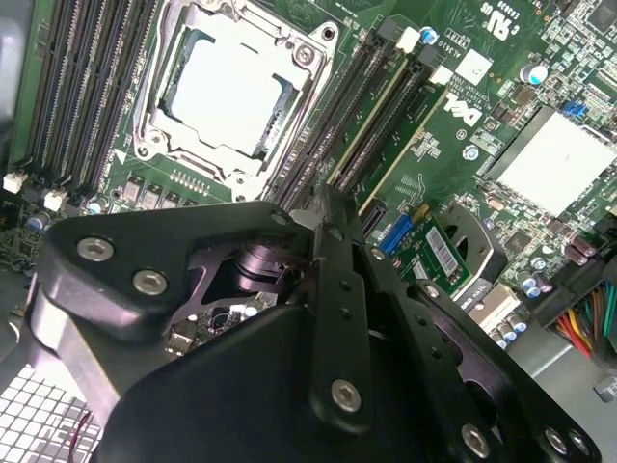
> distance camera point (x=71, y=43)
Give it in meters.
0.171 m.
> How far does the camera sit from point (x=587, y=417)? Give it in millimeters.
203 mm.
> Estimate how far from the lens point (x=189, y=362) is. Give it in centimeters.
6.4 cm.
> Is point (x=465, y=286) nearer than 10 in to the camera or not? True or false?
True.
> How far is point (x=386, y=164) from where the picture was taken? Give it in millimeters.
176 mm.
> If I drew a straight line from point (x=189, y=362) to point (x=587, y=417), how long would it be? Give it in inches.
9.2 in.
